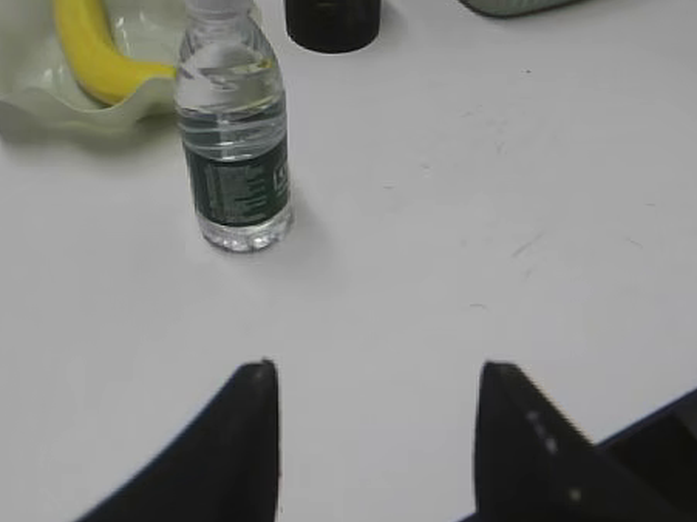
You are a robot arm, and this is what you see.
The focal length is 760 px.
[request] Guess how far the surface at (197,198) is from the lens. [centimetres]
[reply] Close to 43.0 cm.
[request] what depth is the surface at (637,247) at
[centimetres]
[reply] Its depth is about 46.4 cm.
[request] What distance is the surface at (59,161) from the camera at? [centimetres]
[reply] Depth: 50.5 cm.
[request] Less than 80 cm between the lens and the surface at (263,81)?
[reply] yes
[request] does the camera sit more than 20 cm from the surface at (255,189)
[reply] yes
